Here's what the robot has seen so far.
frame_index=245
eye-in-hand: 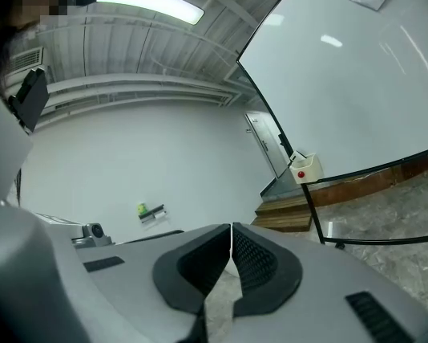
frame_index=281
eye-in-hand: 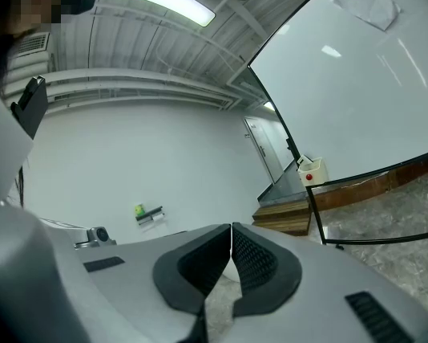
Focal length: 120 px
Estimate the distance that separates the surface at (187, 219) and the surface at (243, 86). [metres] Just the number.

2.56

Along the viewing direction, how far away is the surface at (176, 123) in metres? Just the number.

1.78

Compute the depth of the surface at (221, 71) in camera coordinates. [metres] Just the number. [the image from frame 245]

1.86

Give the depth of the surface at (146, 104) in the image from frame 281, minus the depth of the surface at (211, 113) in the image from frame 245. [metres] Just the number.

-0.67

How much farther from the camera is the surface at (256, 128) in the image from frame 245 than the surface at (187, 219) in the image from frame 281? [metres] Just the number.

1.49

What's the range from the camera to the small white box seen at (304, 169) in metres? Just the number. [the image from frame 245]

0.45

